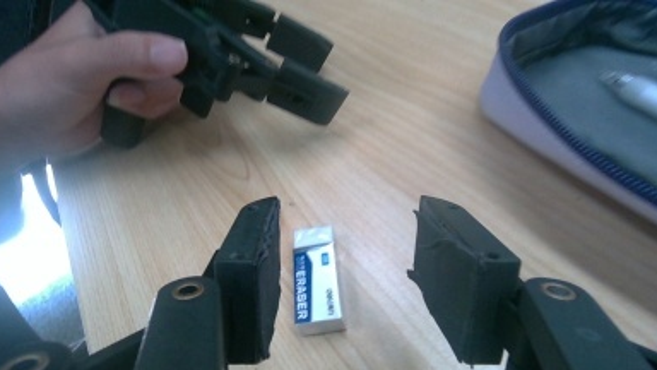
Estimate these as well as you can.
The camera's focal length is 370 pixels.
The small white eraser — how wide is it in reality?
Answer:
0.017 metres
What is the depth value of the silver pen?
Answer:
0.172 metres
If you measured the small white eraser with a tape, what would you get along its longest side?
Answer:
0.044 metres
